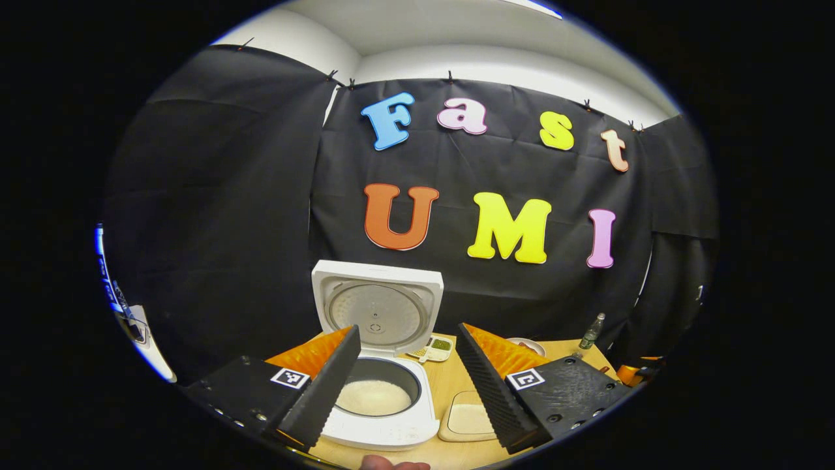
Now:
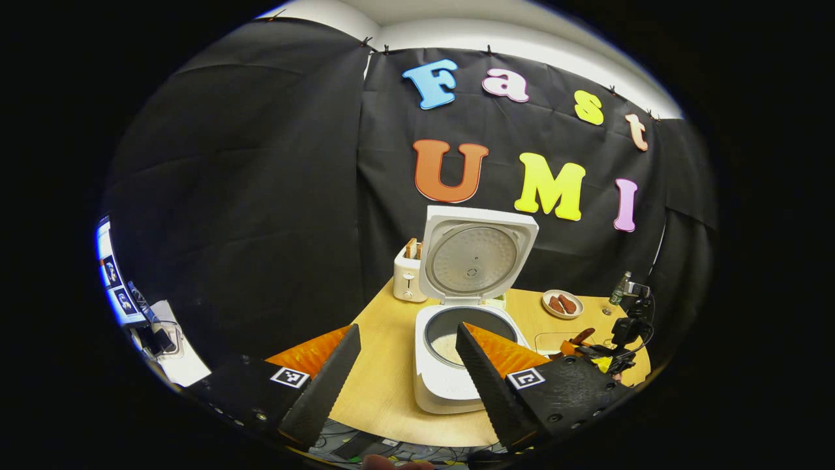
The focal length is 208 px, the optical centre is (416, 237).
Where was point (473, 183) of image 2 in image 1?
[423, 229]
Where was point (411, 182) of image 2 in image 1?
[362, 228]
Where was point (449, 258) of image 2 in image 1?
[347, 313]
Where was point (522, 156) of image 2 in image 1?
[476, 197]
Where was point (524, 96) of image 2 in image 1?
[482, 127]
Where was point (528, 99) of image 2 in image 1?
[485, 130]
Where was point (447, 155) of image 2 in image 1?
[396, 199]
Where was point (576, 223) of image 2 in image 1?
[541, 266]
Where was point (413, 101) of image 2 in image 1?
[368, 141]
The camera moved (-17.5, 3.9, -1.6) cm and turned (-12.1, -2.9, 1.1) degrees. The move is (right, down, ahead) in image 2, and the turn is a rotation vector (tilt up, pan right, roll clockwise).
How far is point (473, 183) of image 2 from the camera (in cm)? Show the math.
Match in image 1: (423, 229)
Lens distortion: too large to triangulate
Depth ≈ 81.3 cm
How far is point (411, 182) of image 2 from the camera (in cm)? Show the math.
Match in image 1: (362, 228)
Lens distortion: too large to triangulate
Depth ≈ 85.1 cm
